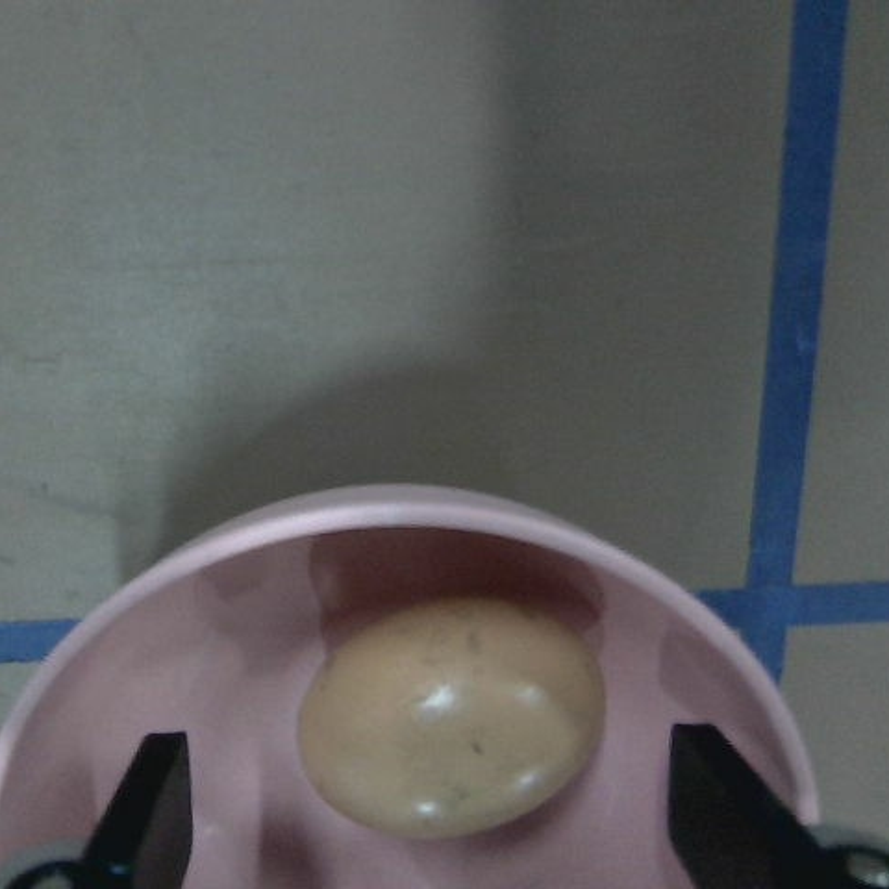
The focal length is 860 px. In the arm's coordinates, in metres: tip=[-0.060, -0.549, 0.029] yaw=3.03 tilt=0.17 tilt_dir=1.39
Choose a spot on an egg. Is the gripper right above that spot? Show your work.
Egg: at (450, 713)
Where the gripper would land: (423, 754)
Gap right in the image ≈ 0.005 m
Gap up in the image ≈ 0.009 m
Image right, in the arm's axes = (cos(yaw), sin(yaw)) = (cos(3.03), sin(3.03)) = (-0.994, 0.111)
Image up, in the arm's axes = (-sin(yaw), cos(yaw)) = (-0.111, -0.994)
Move = gap right * image right + gap up * image up = 0.005 * (-0.994, 0.111) + 0.009 * (-0.111, -0.994) = (-0.006, -0.008) m
Target = tip + move = (-0.060, -0.549) + (-0.006, -0.008) = (-0.066, -0.557) m
Distance to move = sqrt((-0.006)^2 + (-0.008)^2) = 0.010 m
Lined up (within 0.02 m)? 0.010 < 0.02, so yes
